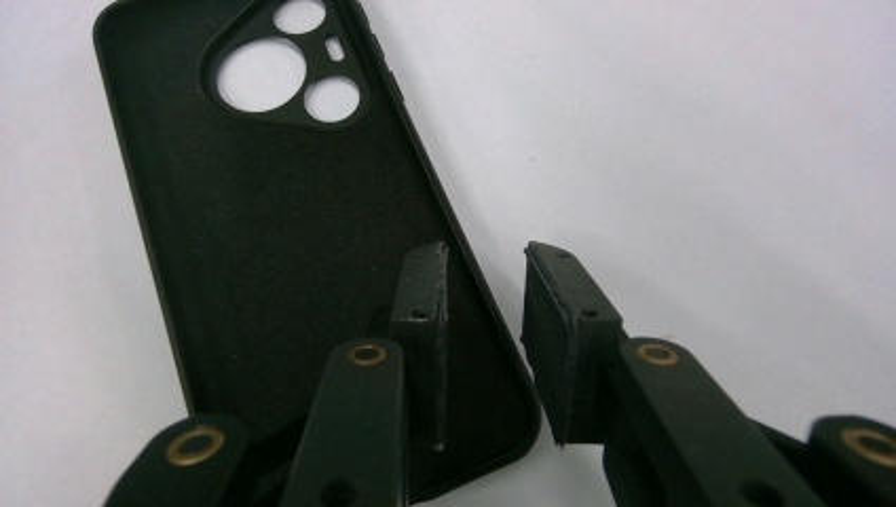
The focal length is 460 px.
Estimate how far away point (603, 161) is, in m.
0.139
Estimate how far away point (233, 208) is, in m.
0.135
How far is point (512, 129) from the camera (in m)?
0.143
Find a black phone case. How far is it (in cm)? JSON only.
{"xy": [290, 205], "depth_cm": 13.5}
